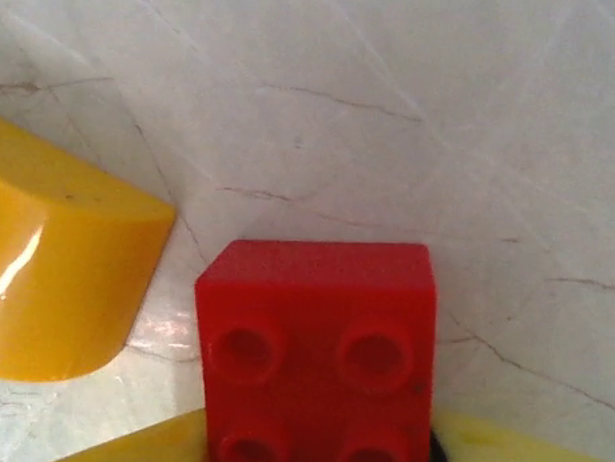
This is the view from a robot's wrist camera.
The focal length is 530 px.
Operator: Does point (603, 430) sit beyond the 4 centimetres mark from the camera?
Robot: Yes.
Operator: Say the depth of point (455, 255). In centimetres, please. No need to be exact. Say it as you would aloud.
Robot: Eight centimetres.
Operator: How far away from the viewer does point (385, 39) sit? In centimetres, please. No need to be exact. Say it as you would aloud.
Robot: Seven centimetres.
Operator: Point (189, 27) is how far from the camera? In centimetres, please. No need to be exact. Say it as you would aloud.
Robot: Eight centimetres.
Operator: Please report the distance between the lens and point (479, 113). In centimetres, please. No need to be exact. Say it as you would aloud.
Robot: Seven centimetres.
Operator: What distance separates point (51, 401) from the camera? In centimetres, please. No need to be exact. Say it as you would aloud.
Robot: Ten centimetres.
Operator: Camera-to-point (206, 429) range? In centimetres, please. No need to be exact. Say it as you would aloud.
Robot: Eight centimetres.
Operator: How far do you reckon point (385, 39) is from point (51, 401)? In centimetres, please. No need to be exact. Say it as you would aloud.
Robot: Nine centimetres.
